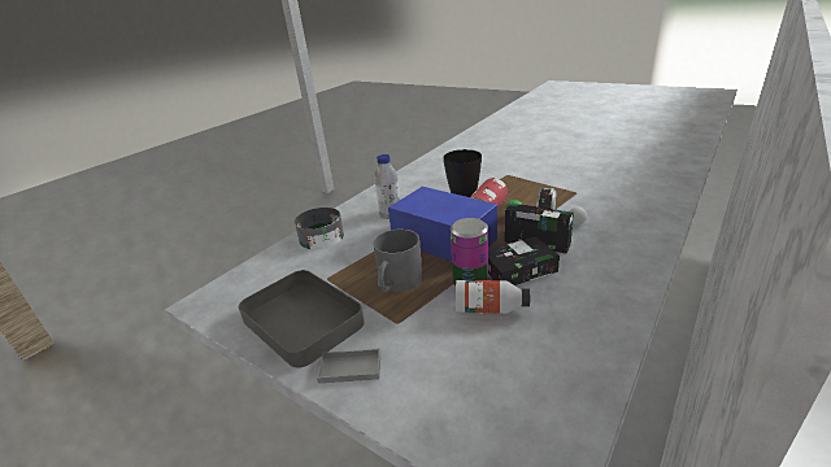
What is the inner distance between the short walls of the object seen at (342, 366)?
approx. 0.087 m

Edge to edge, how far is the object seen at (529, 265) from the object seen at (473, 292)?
approx. 0.028 m

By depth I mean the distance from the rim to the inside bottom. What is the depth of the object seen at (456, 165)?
approx. 0.107 m

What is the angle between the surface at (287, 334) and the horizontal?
approx. 0°

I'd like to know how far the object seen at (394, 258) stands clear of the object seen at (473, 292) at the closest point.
approx. 0.086 m

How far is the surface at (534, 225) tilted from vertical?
approx. 0°

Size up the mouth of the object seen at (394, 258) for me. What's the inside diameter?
approx. 0.082 m

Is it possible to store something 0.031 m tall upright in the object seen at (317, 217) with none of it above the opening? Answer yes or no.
yes

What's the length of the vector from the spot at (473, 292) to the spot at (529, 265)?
approx. 0.139 m

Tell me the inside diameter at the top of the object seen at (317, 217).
approx. 0.102 m

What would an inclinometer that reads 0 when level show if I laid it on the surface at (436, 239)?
approx. 90°

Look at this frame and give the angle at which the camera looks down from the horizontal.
approx. 30°

